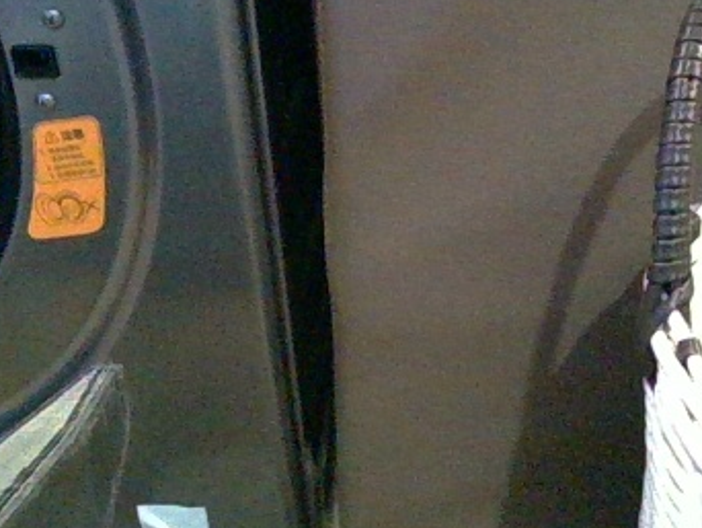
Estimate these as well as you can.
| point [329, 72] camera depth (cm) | 36.1 |
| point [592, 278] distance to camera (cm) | 40.8 |
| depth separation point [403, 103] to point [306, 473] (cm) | 13.4 |
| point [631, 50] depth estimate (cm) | 33.9 |
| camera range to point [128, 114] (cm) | 35.2 |
